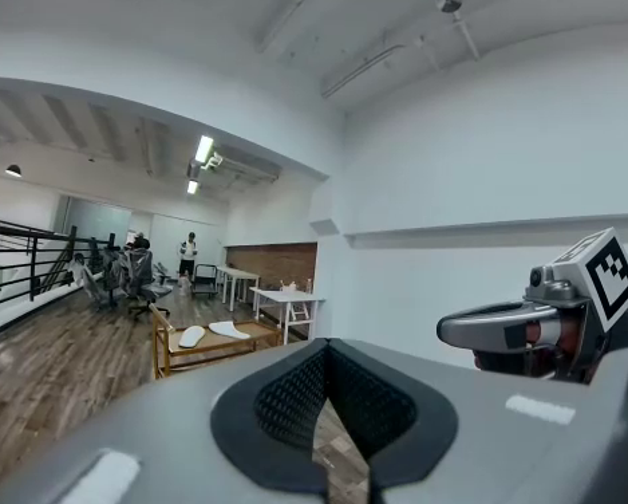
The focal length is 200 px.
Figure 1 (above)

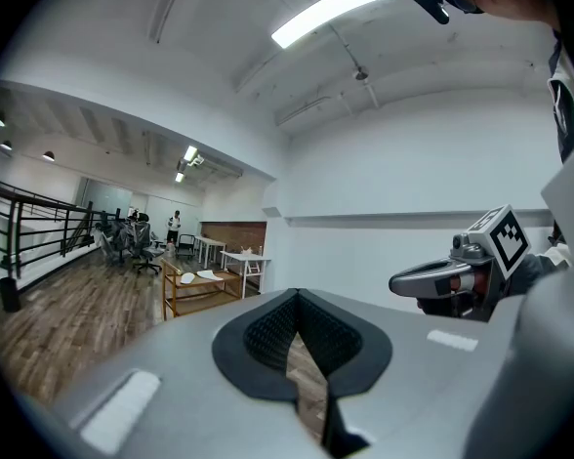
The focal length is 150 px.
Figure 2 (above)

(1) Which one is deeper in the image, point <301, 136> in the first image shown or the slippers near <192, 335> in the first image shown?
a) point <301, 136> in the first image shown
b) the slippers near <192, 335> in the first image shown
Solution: a
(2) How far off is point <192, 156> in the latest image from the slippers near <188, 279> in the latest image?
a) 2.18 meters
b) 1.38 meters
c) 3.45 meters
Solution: c
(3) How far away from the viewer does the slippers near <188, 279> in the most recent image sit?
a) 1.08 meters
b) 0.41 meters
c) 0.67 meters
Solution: a
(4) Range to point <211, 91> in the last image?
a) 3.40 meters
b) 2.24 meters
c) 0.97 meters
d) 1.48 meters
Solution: d
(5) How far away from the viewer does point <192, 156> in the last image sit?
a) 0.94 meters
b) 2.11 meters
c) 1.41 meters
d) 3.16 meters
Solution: d
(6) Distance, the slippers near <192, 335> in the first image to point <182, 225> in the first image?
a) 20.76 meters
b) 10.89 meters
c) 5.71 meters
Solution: c
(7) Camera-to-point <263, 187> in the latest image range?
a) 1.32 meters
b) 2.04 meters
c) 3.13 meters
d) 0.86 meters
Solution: c
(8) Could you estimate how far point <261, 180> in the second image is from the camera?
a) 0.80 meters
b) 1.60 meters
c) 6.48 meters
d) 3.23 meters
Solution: d
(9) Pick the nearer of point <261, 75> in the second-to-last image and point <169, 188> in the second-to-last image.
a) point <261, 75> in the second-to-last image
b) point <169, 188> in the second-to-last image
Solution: a
